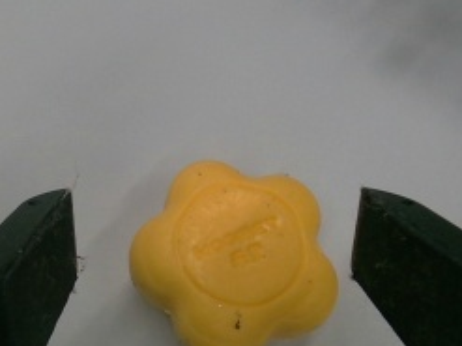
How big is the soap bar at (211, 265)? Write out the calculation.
Actual size ≈ 6.0 cm
Edges: (147, 297), (318, 214)
Apparent size = √((318 - 147)² + (297 - 214)²) = 190 px
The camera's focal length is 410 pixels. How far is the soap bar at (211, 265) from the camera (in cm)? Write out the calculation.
Depth = focal length · actual size / apparent size = 410 · 6.0 / 190 = 12.9 cm
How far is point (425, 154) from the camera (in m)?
0.18
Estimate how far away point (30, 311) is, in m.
0.07
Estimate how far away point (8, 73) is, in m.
0.19
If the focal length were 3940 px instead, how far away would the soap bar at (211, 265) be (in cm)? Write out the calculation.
Depth = focal length · actual size / apparent size = 3940 · 6.0 / 190 = 124.4 cm
